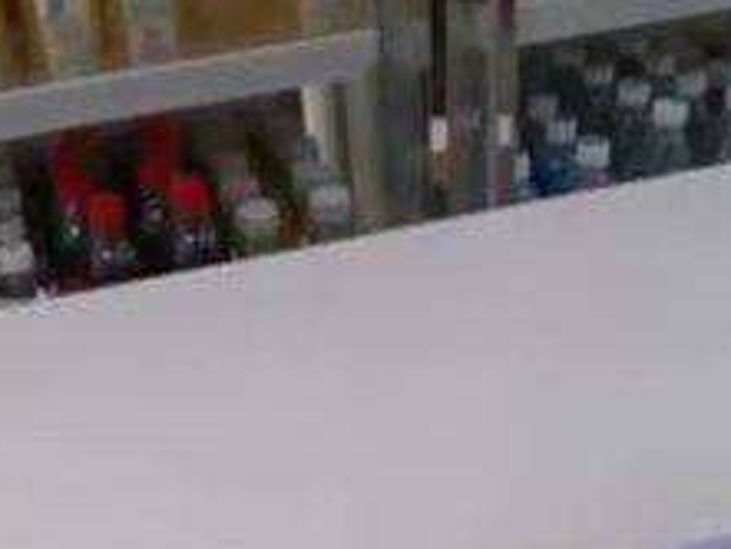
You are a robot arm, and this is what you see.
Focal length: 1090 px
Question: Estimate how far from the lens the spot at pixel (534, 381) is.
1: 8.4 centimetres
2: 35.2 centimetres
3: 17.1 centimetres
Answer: 2

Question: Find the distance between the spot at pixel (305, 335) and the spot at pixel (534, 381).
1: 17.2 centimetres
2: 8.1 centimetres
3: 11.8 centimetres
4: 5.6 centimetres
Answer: 2

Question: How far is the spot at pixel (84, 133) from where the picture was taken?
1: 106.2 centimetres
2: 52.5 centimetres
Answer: 1

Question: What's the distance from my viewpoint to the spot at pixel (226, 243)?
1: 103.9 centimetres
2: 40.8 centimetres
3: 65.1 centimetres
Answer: 1

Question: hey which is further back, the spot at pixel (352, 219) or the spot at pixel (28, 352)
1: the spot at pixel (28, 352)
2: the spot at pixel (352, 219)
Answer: 2

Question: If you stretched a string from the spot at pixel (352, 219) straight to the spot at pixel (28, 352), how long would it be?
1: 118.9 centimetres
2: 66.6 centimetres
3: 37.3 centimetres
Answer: 2

